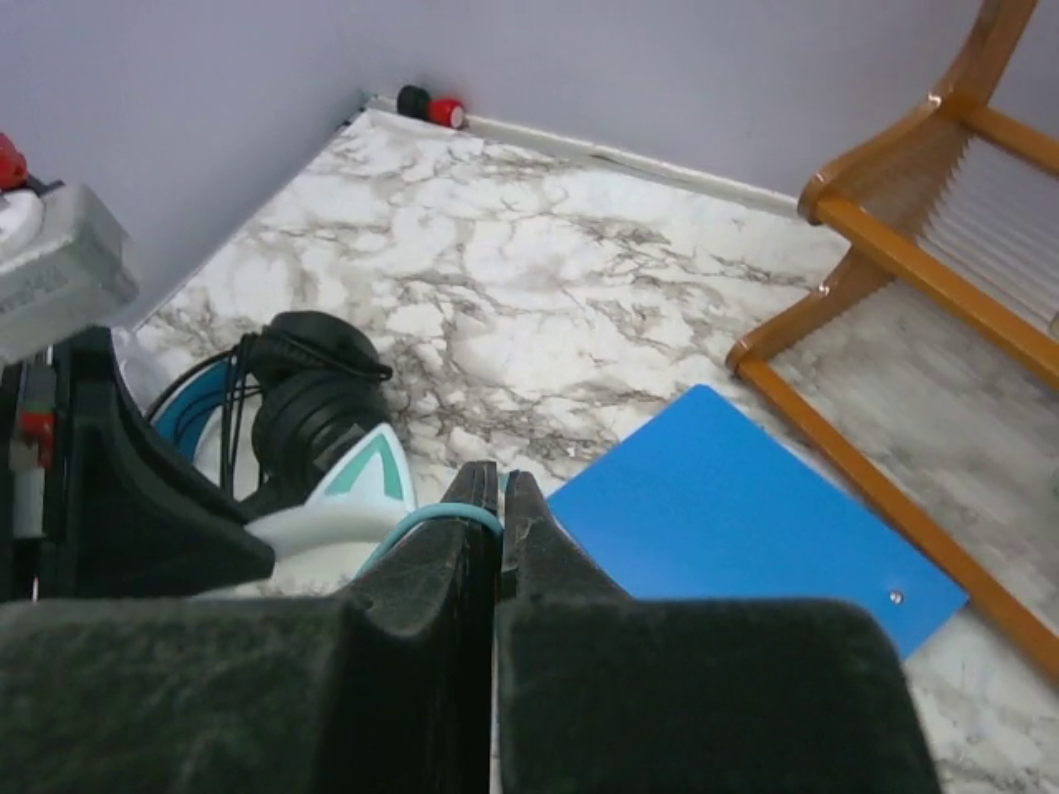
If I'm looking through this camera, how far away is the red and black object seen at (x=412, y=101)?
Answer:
76.6 cm
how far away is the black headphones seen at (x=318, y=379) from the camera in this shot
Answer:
45.8 cm
